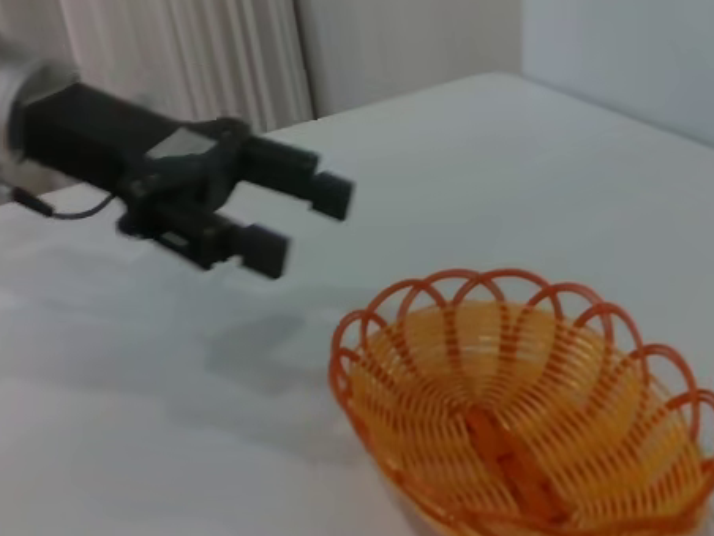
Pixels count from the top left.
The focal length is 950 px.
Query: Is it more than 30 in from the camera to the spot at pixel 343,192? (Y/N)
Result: N.
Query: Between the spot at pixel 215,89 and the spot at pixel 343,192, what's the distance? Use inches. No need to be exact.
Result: About 74 in.
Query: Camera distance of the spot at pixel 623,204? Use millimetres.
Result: Approximately 608 mm.
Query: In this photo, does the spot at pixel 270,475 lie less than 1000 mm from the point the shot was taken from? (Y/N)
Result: Y.
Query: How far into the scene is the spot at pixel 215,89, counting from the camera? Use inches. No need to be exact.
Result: About 90 in.
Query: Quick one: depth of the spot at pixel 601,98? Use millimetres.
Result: It's about 780 mm away.
